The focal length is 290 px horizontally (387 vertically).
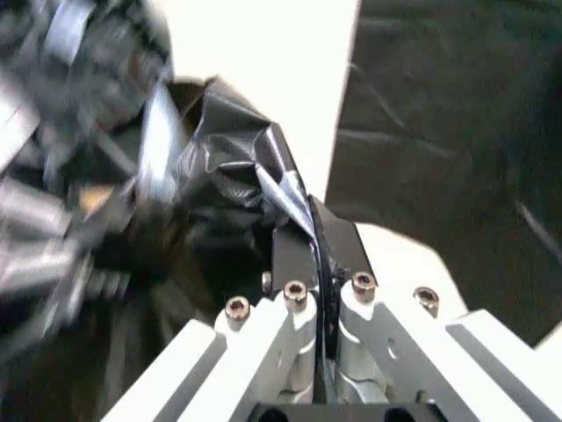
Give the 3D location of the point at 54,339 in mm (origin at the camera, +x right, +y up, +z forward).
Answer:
(-133, -57, 169)

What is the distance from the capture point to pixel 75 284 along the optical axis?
0.183m

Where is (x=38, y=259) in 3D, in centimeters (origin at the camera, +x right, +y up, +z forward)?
(-14.3, -2.1, 16.9)

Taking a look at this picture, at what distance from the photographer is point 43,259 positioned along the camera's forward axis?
0.171m

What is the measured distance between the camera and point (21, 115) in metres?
0.620

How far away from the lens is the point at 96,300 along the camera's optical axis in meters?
0.196

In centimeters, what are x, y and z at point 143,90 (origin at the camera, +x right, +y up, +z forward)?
(-34.2, 23.4, 72.8)

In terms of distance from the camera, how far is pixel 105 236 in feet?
0.642

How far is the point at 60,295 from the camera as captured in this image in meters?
0.175

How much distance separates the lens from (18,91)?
644 mm

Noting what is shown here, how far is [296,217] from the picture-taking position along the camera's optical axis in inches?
4.79

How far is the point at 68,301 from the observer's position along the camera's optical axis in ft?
0.583
